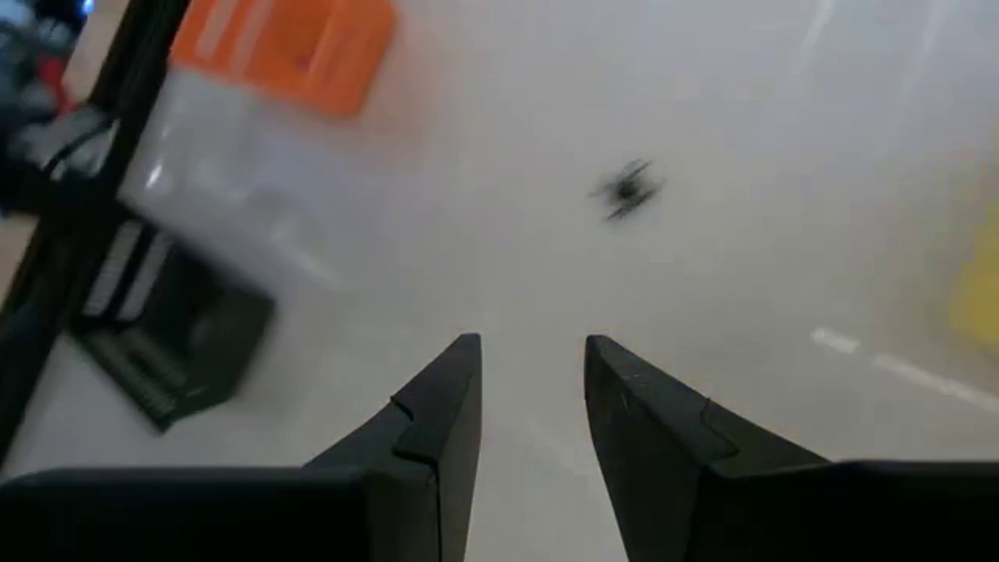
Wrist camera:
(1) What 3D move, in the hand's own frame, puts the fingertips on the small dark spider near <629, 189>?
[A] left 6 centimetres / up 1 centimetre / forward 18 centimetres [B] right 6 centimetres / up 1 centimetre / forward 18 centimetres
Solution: [B] right 6 centimetres / up 1 centimetre / forward 18 centimetres
